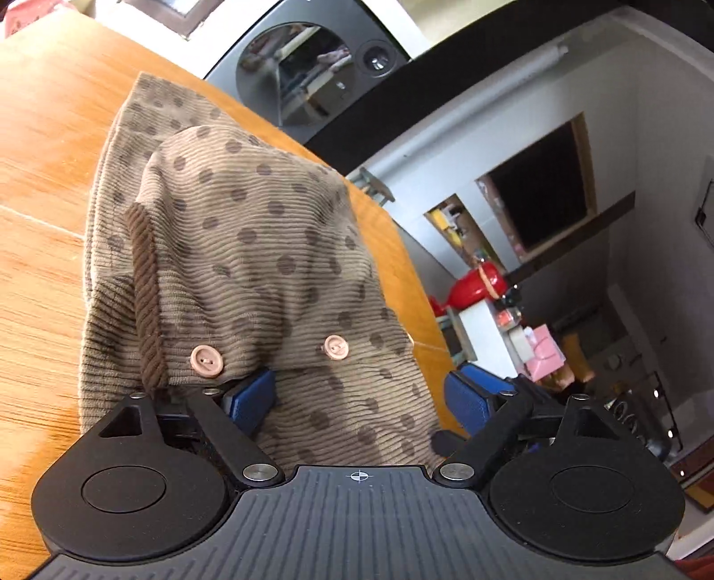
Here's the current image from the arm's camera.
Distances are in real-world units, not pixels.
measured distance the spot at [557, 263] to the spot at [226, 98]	173.3 inches
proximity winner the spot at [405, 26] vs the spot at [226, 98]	The spot at [226, 98]
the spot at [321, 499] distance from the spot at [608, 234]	190.2 inches
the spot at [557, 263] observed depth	147.8 inches
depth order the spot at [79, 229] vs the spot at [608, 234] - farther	The spot at [608, 234]
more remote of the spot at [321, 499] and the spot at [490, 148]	The spot at [490, 148]
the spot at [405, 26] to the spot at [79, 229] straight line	60.6 inches
